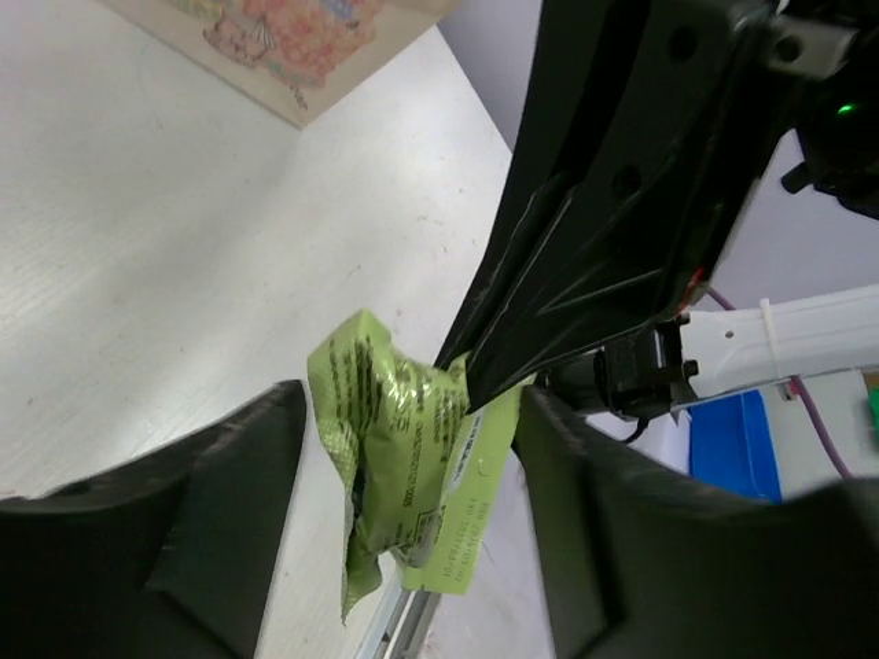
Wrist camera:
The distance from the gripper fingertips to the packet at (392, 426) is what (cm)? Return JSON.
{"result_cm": 1.7}
